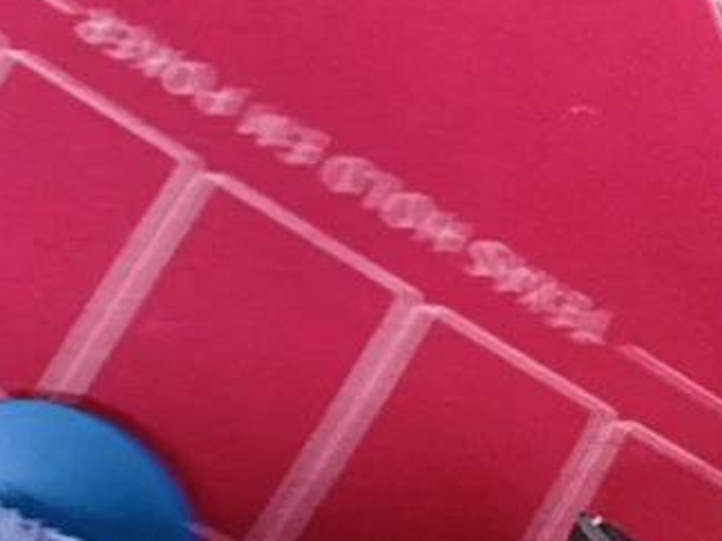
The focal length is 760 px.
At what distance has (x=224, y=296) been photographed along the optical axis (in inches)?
4.22

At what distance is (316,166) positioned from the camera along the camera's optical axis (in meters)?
0.11

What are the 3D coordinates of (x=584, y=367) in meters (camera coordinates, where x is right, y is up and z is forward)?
(0.035, -0.015, 0.115)

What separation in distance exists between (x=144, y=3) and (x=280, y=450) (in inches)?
2.77

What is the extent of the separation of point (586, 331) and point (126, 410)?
7.0 cm

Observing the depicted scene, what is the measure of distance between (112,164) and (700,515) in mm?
110

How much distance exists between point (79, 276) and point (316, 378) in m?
0.04

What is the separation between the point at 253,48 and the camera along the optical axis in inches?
4.34

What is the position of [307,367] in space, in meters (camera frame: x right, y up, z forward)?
(-0.008, -0.014, 0.108)

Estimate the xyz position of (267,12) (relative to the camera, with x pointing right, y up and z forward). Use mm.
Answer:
(-14, 40, 111)

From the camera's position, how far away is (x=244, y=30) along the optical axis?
0.362 ft

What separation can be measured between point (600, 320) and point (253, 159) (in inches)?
2.32

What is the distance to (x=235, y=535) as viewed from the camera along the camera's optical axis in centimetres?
10.5

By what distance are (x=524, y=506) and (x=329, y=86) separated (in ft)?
0.23

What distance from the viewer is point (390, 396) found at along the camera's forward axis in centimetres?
11.0

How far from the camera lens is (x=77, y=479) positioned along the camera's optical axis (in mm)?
98

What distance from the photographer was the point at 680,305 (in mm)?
118

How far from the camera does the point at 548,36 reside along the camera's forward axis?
4.65 inches
